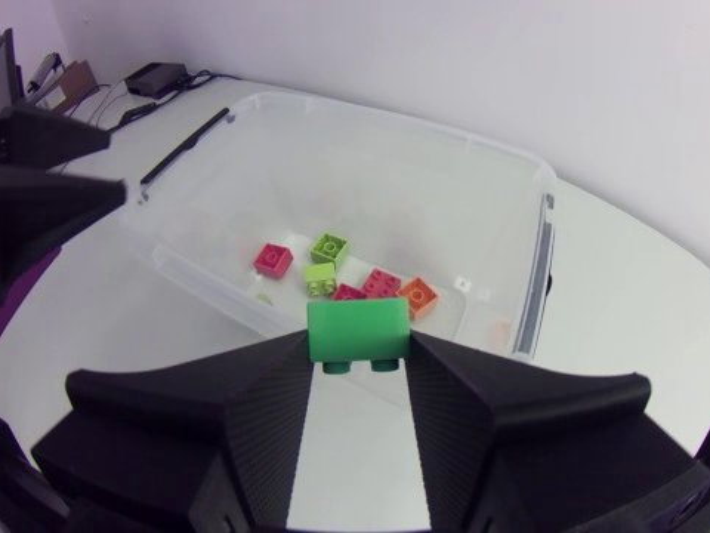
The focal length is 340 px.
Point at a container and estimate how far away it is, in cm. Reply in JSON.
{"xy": [312, 165], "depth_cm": 31.7}
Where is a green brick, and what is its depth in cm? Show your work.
Position in the image: (358, 327)
Edges: (357, 301), (359, 360)
Span in pixels = √((359 − 357)² + (360 − 301)²) = 59 px
Real span ≈ 1.8 cm
Distance from the camera = focal length × real span ÷ span in pixels = 340 × 1.8 ÷ 59 = 10.4 cm
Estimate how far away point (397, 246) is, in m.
0.34
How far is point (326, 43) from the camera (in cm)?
53.5
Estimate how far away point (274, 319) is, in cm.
15.4
